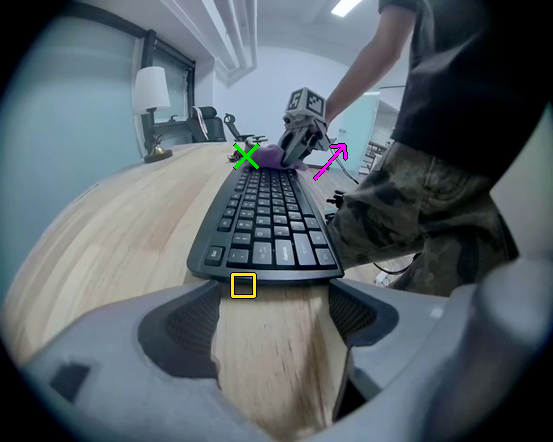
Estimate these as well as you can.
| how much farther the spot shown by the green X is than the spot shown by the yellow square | 186 mm. |
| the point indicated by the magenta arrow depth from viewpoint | 2603 mm. |
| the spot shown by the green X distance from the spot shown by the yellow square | 281 mm. |
